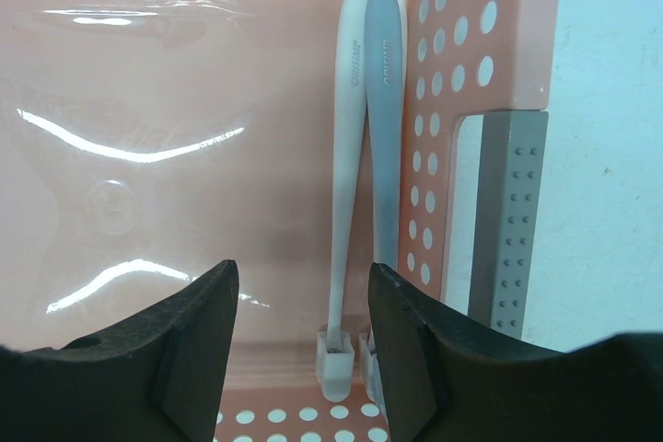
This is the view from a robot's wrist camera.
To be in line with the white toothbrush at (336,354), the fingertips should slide 0.015 meters to the right.
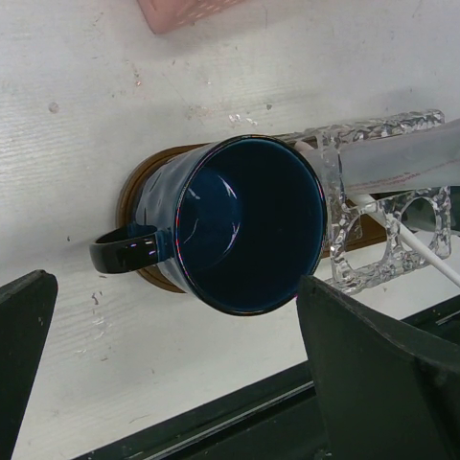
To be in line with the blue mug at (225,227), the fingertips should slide 0.030 meters to the right.
